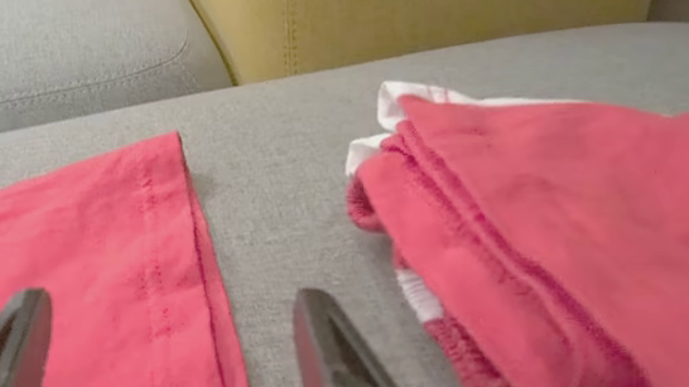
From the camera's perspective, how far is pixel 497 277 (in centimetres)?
13.3

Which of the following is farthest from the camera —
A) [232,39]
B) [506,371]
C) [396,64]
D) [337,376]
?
[232,39]

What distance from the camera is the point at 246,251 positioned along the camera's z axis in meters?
0.202

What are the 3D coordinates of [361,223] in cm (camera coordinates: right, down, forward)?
(0.5, 0.9, 19.8)

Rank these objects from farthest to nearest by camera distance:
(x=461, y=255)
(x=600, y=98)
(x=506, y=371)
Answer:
(x=600, y=98), (x=461, y=255), (x=506, y=371)

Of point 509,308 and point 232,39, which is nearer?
point 509,308

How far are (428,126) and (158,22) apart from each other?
44.4 centimetres

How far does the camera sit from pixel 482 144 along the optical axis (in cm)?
17.0

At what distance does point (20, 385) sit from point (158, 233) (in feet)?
0.392

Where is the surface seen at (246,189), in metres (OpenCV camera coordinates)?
(-0.036, -0.002, 0.237)

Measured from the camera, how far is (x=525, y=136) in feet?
0.596

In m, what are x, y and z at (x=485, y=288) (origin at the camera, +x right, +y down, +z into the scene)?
(0.026, 0.019, 0.132)

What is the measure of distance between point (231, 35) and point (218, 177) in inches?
13.26

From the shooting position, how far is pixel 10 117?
45.2 cm

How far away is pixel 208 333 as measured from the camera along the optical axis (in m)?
0.164

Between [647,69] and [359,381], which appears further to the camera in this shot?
[647,69]

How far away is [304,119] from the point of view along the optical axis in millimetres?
295

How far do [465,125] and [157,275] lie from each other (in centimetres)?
9.5

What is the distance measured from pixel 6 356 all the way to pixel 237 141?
19.8 centimetres

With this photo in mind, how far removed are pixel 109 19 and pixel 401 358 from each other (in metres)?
0.482

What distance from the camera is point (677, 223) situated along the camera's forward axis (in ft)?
0.517

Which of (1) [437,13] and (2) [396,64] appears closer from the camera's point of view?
(2) [396,64]

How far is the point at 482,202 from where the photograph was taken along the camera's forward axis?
0.139 metres
